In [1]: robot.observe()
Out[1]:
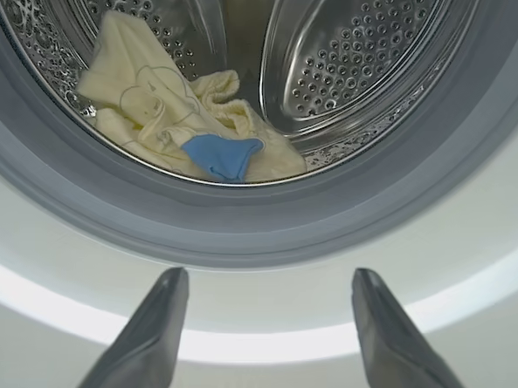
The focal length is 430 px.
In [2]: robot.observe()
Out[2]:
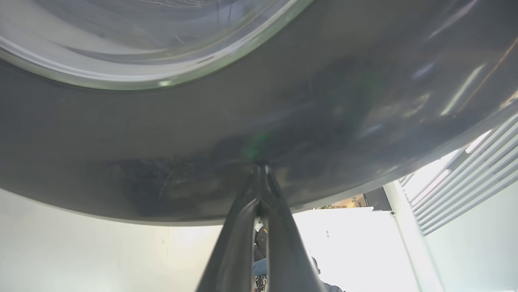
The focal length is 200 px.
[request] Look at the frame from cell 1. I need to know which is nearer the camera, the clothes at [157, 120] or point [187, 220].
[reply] Looks like point [187, 220].
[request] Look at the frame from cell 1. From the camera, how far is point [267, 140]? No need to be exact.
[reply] It's about 43 cm away.
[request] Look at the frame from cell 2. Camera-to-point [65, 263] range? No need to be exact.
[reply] The camera is 48 cm from point [65, 263].
